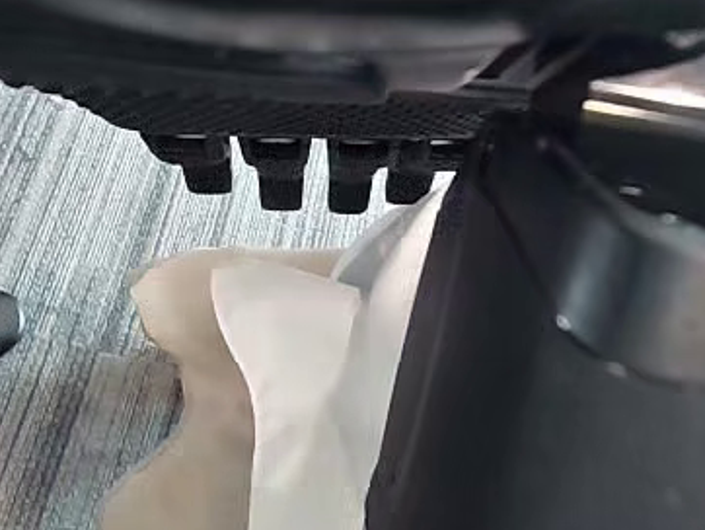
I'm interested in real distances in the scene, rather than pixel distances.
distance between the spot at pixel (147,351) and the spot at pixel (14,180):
20.4 cm
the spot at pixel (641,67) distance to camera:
5.6 cm
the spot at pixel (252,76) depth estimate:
6.3 cm
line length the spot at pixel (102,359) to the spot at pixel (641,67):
56.5 cm
